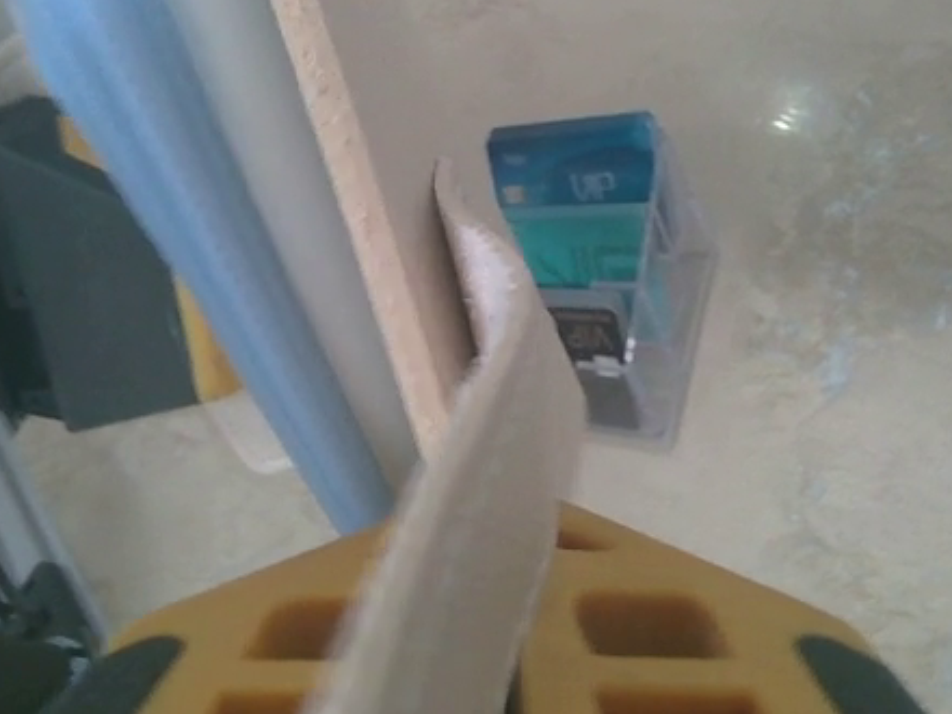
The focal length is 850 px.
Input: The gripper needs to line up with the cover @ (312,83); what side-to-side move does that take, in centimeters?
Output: Left by 1.6 centimeters.
